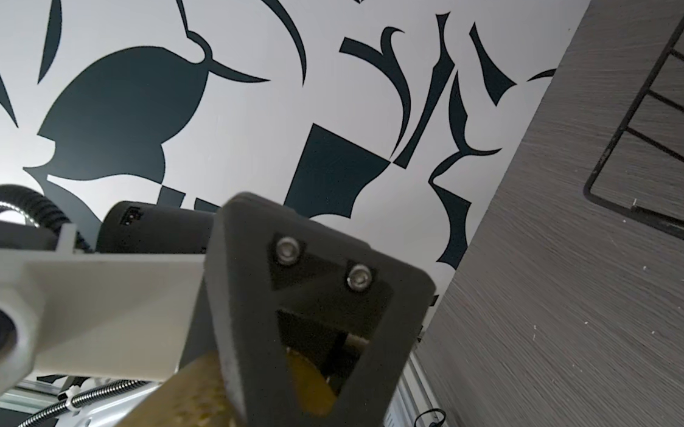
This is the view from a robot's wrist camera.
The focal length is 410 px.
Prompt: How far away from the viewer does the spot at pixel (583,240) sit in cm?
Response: 41.6cm

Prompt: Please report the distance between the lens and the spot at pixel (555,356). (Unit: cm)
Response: 39.3cm

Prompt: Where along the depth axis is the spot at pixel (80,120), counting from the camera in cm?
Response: 58.7cm

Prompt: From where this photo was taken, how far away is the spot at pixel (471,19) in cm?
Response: 60.5cm

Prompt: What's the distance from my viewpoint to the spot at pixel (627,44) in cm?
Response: 45.9cm

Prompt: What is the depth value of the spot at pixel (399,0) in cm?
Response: 59.1cm

